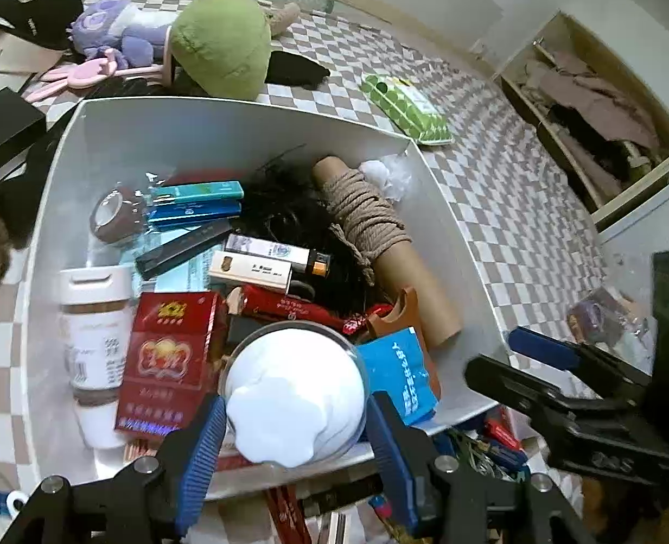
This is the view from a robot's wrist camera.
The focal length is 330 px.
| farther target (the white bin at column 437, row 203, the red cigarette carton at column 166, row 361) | the white bin |
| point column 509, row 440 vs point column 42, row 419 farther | point column 509, row 440 |
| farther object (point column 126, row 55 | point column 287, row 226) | point column 126, row 55 |
